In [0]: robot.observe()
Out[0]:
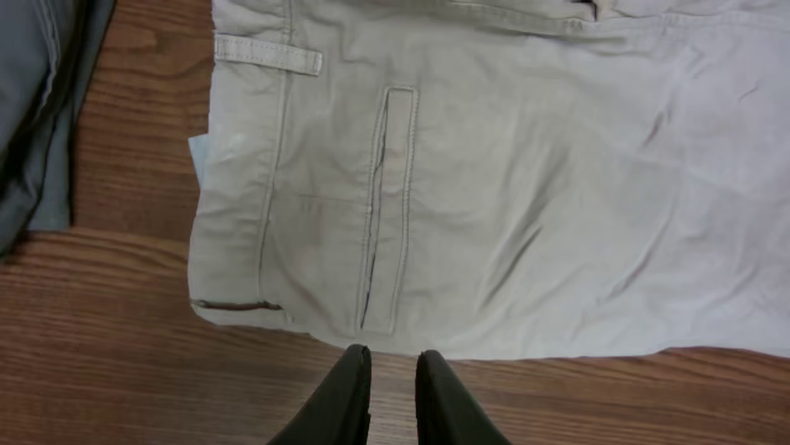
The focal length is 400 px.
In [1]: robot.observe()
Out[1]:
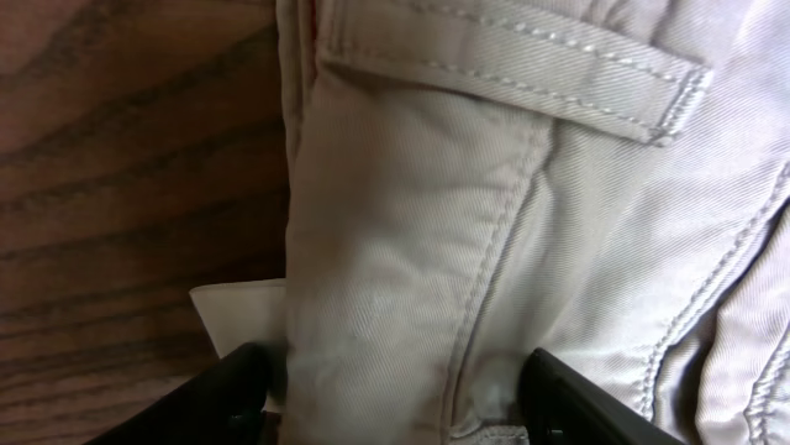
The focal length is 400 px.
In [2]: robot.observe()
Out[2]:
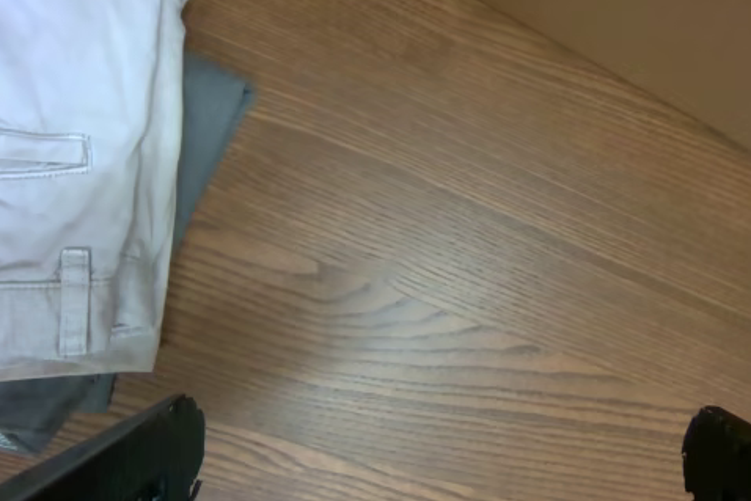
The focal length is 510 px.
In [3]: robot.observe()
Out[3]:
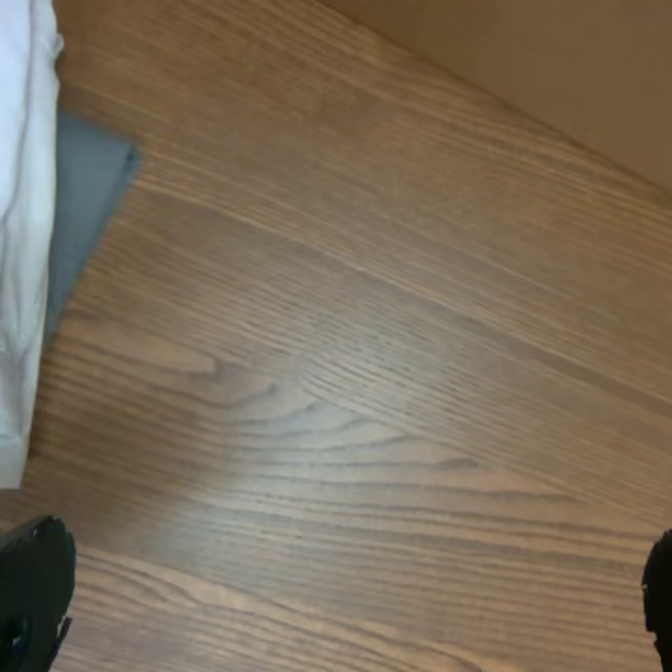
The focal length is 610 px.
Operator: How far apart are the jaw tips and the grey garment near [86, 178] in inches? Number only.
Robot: 12.0
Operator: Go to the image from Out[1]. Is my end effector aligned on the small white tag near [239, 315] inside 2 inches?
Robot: Yes.
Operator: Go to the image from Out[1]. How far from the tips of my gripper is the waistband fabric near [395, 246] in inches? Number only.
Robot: 1.4
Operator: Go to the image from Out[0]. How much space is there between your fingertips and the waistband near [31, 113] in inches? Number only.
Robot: 8.9
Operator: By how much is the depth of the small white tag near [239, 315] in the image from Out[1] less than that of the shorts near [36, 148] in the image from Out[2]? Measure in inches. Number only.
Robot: 6.8
